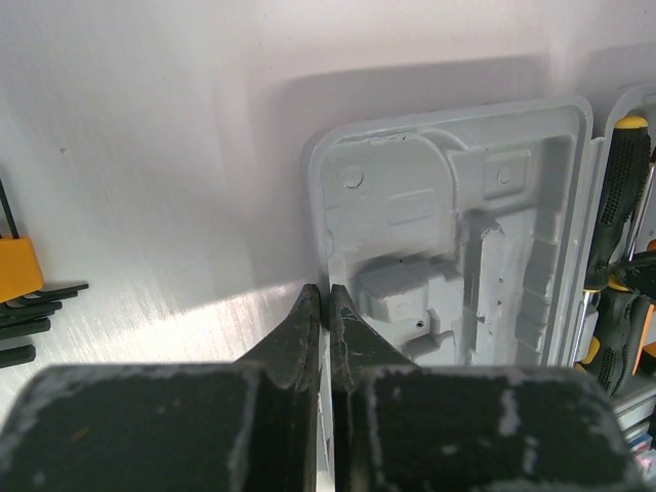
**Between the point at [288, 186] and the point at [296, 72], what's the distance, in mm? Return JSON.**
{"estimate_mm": 38}

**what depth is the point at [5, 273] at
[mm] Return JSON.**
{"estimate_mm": 117}

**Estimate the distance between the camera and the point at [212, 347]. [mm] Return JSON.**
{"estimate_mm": 156}

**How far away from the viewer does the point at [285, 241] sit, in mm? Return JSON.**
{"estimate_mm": 151}

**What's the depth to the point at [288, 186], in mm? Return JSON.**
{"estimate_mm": 144}

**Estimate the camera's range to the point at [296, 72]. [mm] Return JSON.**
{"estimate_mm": 131}

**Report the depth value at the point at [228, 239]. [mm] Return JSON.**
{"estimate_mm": 143}

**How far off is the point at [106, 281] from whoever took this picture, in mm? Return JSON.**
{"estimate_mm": 133}

